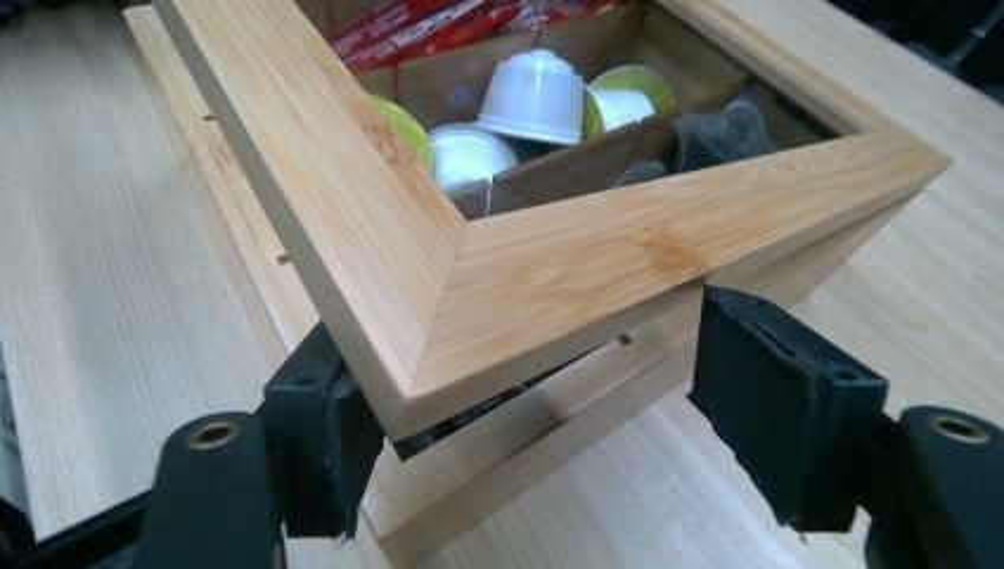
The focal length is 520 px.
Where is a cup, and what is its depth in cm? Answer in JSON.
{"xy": [531, 107], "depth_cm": 20.9}
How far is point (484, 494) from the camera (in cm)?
14.1
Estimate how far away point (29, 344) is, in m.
0.198
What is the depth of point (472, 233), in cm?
8.5
